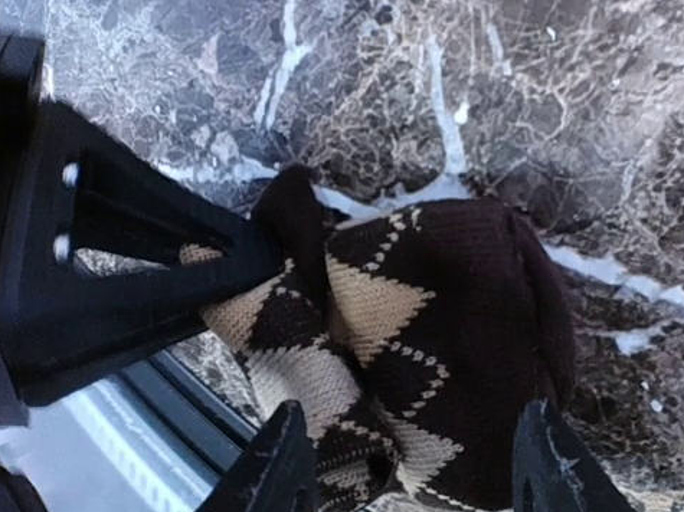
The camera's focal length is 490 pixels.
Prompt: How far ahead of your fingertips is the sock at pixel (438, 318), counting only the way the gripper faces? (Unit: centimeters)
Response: 3.3 cm

